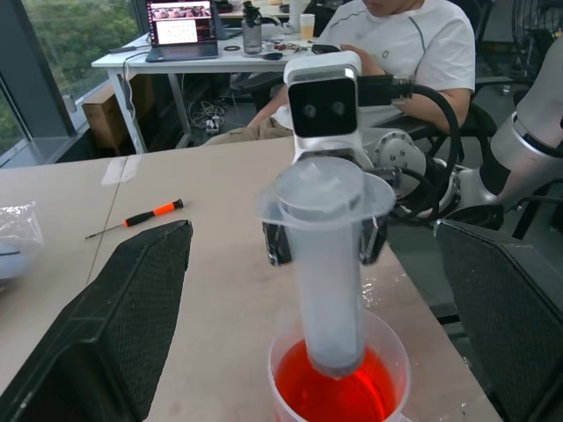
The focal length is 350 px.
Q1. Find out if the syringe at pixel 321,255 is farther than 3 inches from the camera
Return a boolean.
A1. True

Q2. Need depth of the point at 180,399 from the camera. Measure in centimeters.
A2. Approximately 29.4 centimeters.

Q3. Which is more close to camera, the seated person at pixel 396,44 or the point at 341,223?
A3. The point at 341,223.

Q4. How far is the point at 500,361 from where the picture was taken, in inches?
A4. 2.9 inches from the camera.

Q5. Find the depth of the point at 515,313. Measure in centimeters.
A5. That's 6.8 centimeters.

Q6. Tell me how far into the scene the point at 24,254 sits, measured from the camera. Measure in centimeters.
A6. Estimated at 39.7 centimeters.

